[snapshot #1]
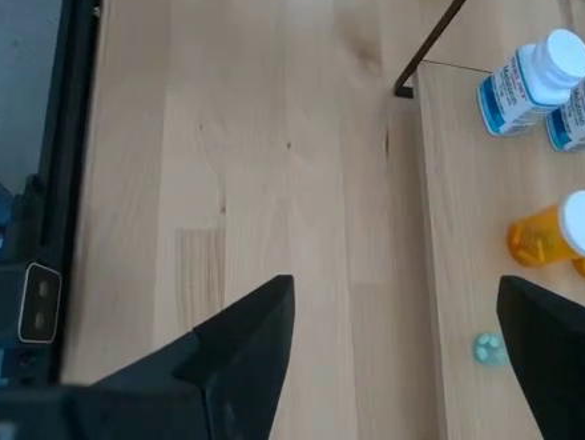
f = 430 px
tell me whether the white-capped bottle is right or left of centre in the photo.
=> right
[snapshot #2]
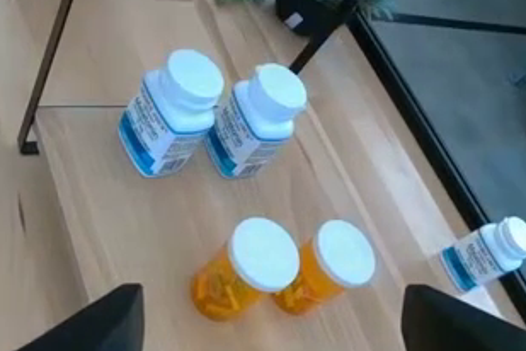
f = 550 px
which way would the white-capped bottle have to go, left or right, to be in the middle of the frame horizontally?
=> right
